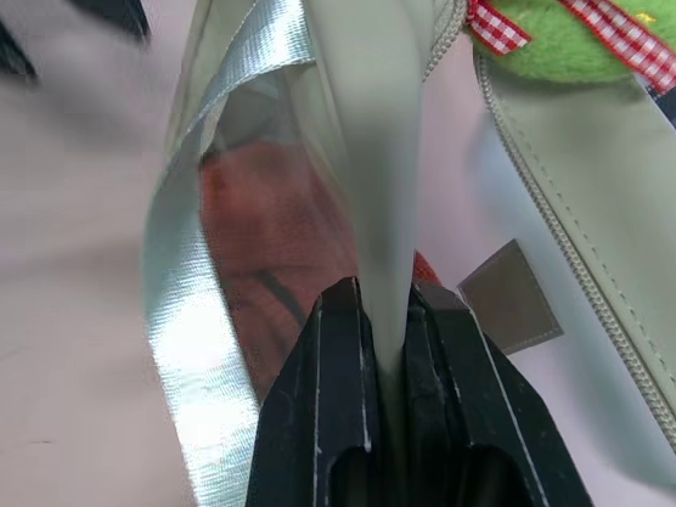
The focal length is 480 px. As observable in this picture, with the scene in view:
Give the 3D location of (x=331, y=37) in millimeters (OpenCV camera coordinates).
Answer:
(-1, -33, 73)

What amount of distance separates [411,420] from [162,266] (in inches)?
2.88

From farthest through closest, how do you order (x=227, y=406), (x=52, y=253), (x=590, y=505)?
1. (x=52, y=253)
2. (x=227, y=406)
3. (x=590, y=505)

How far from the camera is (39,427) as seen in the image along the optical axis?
16.5 cm

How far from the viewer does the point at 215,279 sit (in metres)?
0.115

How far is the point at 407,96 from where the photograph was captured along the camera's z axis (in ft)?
0.229

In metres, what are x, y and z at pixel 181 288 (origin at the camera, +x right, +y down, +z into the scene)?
(-0.036, 0.008, 0.112)

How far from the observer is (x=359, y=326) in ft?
0.231

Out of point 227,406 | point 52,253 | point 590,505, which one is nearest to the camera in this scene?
point 590,505

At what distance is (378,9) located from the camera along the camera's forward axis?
0.243ft

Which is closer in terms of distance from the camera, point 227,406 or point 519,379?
point 519,379

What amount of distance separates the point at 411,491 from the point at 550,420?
20 mm

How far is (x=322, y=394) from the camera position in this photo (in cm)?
6.2

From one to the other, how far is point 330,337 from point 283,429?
1.4cm

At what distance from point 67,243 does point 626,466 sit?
0.984 feet

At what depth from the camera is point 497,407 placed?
6.1cm

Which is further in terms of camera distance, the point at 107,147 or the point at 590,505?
the point at 107,147

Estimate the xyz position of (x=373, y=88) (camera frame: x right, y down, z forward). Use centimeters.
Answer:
(0.5, -2.4, 6.9)

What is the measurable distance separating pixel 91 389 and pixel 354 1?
165 millimetres

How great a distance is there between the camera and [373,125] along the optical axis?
0.222 ft

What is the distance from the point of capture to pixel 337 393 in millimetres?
62

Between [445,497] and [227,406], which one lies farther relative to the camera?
[227,406]

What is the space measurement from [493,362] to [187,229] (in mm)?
77
